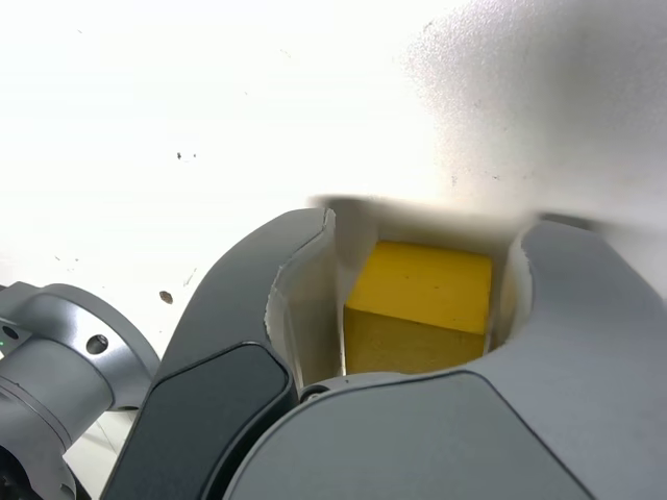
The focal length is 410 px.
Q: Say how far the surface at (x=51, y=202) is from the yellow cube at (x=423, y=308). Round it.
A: Approximately 20 centimeters
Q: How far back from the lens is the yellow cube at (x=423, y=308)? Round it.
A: Approximately 11 centimeters
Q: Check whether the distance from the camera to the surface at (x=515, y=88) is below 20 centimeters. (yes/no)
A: Yes
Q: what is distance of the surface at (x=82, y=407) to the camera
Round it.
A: Approximately 23 centimeters
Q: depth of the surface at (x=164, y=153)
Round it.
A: Approximately 17 centimeters
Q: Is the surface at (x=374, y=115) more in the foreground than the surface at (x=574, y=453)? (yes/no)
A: No
